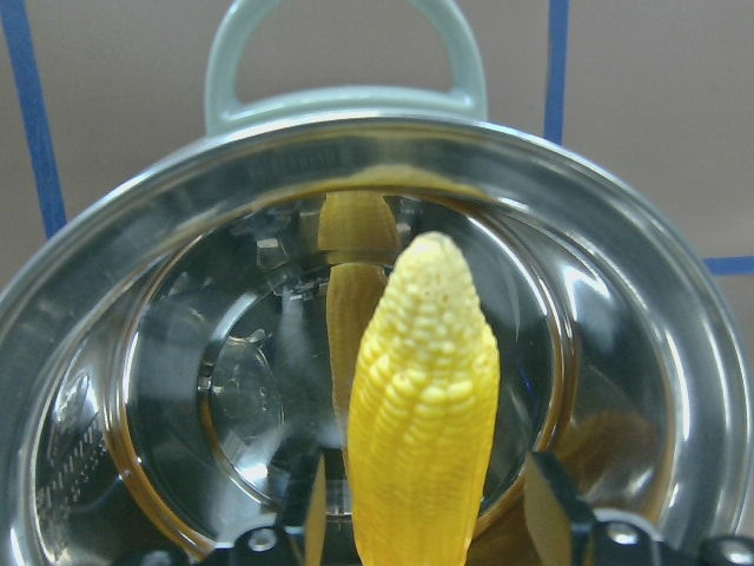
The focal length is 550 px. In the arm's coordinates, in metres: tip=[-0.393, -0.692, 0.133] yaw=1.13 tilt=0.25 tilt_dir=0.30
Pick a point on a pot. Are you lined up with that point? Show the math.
Pot: at (166, 382)
Where the gripper would land: (422, 480)
Offset right in the picture ≈ -0.089 m
Offset up in the picture ≈ -0.003 m
Picture right, in the arm's axes = (cos(yaw), sin(yaw)) = (cos(1.13), sin(1.13)) = (0.427, 0.904)
Picture up, in the arm's axes = (-sin(yaw), cos(yaw)) = (-0.904, 0.427)
Move = offset right * picture right + offset up * picture up = -0.089 * (0.427, 0.904) + (-0.003) * (-0.904, 0.427) = (-0.035, -0.082) m
New position = tip + move = (-0.393, -0.692) + (-0.035, -0.082) = (-0.428, -0.774) m
Distance to move = sqrt((-0.035)^2 + (-0.082)^2) = 0.089 m
Lined up (within 0.02 m)? 0.089 >= 0.02, so no
